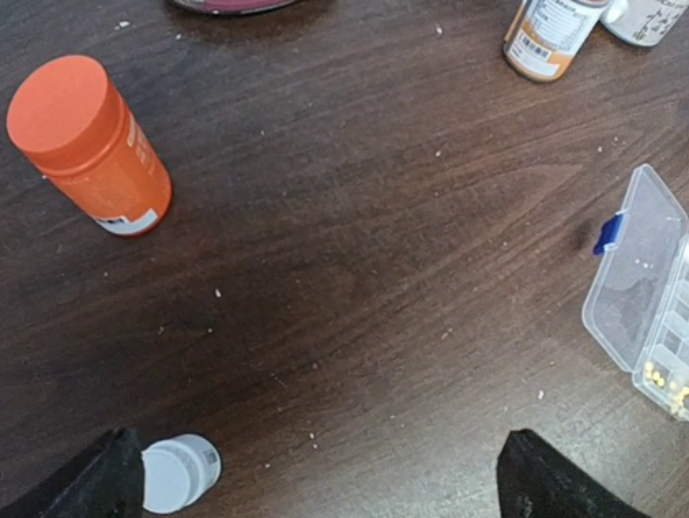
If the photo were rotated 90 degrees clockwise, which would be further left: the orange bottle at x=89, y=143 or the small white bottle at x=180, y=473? The small white bottle
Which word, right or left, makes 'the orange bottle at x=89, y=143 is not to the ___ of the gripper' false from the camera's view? Left
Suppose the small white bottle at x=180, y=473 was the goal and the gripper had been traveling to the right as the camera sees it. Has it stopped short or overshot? Overshot
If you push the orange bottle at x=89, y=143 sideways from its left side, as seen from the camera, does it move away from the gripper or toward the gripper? Toward the gripper
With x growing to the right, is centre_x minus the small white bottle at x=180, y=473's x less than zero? No
